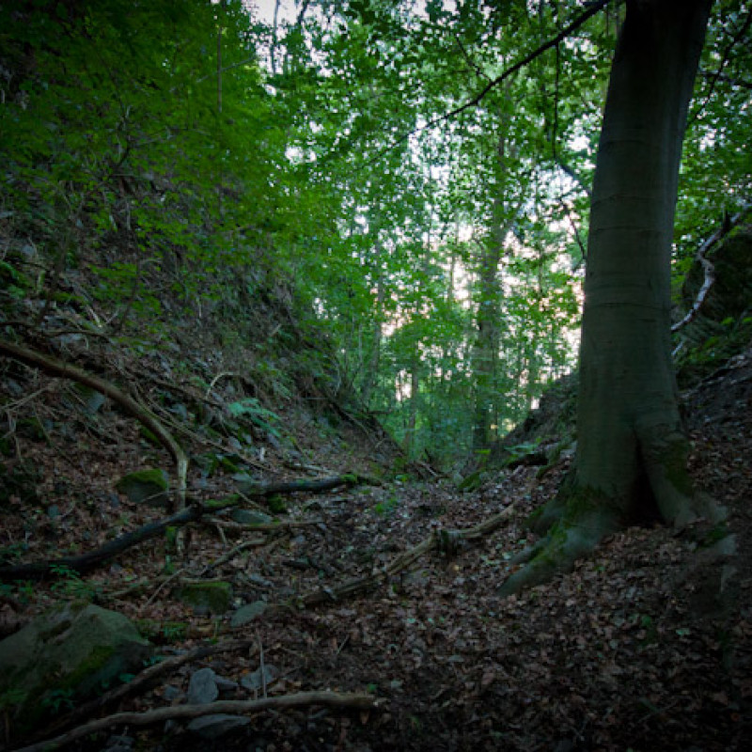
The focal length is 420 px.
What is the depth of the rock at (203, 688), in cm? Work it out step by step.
Endpoints: (203, 668), (203, 704)
Physical span ≈ 20.4 cm
Span in pixels = 704 - 668 = 36 px
Distance = focal length · physical span / span in pixels = 420 · 20.4 / 36 = 238.0 cm
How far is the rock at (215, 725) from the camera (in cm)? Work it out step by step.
Endpoints: (187, 727), (250, 721)
Physical span ≈ 32.0 cm
Span in pixels = √((250 - 187)² + (727 - 721)²) = 63 px
Distance = focal length · physical span / span in pixels = 420 · 32.0 / 63 = 213.3 cm
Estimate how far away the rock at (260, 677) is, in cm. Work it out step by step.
Endpoints: (242, 687), (275, 667)
Physical span ≈ 22.7 cm
Span in pixels = √((275 - 242)² + (687 - 667)²) = 39 px
Distance = focal length · physical span / span in pixels = 420 · 22.7 / 39 = 244.5 cm
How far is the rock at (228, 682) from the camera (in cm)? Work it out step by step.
Endpoints: (215, 679), (239, 685)
Physical span ≈ 14.3 cm
Span in pixels = √((239 - 215)² + (685 - 679)²) = 25 px
Distance = focal length · physical span / span in pixels = 420 · 14.3 / 25 = 240.2 cm
